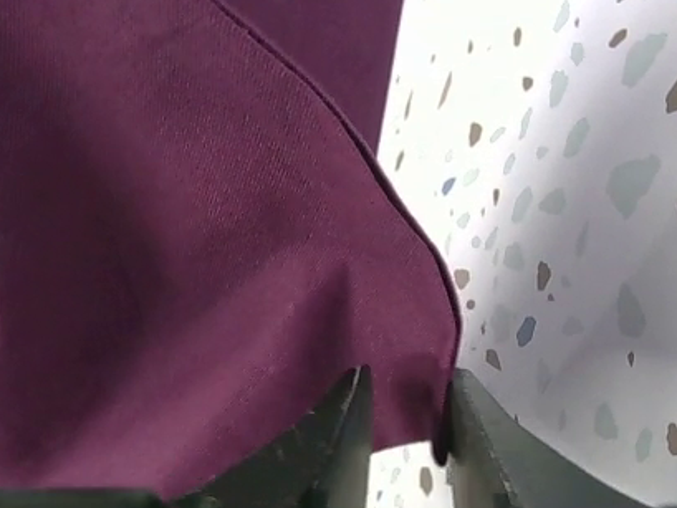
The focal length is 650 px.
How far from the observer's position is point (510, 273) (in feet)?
1.017

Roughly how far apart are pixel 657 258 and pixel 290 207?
0.139 meters

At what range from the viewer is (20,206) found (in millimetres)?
153

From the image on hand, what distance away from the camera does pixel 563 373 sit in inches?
9.92

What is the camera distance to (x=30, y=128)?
0.148m

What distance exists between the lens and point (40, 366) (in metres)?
0.171

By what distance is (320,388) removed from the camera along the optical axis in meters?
0.157

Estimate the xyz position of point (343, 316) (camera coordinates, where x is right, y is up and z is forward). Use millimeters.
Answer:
(1, -15, 154)

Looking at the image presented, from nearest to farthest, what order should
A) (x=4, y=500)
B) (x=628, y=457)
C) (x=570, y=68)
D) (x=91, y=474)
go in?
(x=4, y=500) < (x=91, y=474) < (x=628, y=457) < (x=570, y=68)

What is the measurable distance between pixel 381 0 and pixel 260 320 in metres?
0.126

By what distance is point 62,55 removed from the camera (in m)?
0.144

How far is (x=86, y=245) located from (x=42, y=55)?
0.141 ft

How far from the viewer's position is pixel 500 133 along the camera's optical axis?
35.3 cm

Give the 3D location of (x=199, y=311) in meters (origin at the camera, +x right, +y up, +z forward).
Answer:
(-0.034, -0.015, 0.166)

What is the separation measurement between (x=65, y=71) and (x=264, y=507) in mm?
110

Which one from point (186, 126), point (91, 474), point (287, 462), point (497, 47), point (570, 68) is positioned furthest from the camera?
point (497, 47)

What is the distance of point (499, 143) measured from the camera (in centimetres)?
35.2

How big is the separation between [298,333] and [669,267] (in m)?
0.133

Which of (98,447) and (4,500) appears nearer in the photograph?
(4,500)

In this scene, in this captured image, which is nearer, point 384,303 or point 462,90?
point 384,303

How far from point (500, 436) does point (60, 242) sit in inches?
4.46

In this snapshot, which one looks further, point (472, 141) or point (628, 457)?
point (472, 141)

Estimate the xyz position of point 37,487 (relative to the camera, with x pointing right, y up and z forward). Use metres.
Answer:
(-0.083, -0.065, 0.185)
